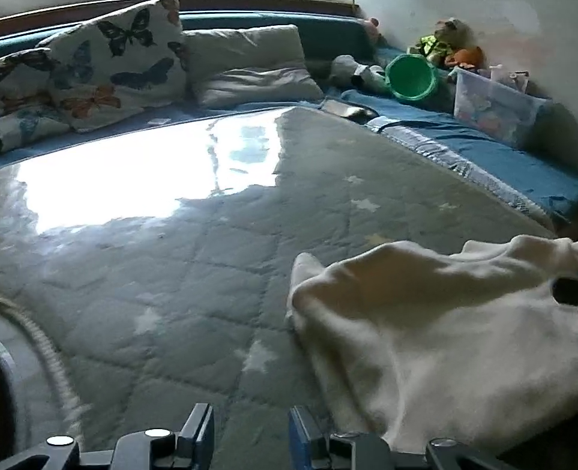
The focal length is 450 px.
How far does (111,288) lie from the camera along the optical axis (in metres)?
0.281

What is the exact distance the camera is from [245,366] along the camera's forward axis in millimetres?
236

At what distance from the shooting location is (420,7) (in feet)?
7.428

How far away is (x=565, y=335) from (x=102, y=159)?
45.4 centimetres

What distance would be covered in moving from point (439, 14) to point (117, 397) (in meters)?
2.557

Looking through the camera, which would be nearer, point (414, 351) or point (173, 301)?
point (414, 351)

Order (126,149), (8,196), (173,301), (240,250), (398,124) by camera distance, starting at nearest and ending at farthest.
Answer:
(173,301), (240,250), (8,196), (126,149), (398,124)

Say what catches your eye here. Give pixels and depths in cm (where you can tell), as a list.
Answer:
- clear storage bin (499, 104)
- green bucket (413, 78): 212.9 cm
- cream garment (460, 341): 21.3 cm

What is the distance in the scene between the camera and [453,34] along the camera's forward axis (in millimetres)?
2115

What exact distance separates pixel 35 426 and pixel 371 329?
0.186m

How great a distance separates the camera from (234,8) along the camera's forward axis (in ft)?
7.631

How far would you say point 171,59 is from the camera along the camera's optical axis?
5.845 ft

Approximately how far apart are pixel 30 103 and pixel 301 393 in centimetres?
170.7

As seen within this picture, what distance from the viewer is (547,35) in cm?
169.5

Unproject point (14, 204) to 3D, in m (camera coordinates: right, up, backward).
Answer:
(-0.256, 0.037, -0.367)

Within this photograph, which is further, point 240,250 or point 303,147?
point 303,147

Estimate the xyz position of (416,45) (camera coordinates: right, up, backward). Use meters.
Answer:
(0.714, 1.071, -2.279)

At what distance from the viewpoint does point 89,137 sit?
4.888ft
